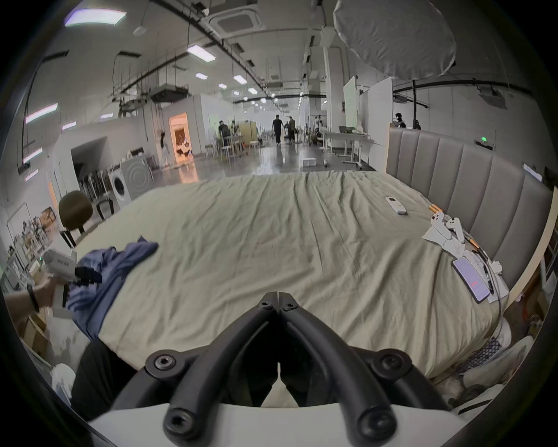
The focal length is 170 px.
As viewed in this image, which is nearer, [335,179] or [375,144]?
[335,179]

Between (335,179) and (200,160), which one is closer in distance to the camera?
(335,179)

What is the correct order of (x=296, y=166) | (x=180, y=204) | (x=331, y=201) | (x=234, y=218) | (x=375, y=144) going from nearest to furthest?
(x=234, y=218)
(x=331, y=201)
(x=180, y=204)
(x=375, y=144)
(x=296, y=166)

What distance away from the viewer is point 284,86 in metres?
6.017

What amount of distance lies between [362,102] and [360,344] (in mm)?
4553

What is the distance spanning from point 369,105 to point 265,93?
18.187ft

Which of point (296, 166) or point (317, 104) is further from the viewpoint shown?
point (317, 104)

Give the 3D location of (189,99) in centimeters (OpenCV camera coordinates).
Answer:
(-395.0, -544.7, 514.5)

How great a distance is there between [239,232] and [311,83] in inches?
332.90

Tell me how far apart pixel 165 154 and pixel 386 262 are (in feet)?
28.211

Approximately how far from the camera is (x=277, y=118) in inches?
250.15

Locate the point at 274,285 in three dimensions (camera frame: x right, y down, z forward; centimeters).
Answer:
(-0.9, 13.0, 33.2)

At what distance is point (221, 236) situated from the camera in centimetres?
49.4

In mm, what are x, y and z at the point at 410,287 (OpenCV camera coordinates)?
(296, 144, 275)

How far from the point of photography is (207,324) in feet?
0.823

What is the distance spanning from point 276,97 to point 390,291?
8.333m

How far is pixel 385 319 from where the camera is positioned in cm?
23.1

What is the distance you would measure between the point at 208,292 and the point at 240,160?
5.073 metres

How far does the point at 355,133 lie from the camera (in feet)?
9.387

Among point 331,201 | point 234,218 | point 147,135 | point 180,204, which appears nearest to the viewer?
point 234,218

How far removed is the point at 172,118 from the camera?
18.100 ft

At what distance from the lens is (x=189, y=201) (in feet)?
2.536

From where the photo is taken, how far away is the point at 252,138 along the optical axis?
6606 millimetres
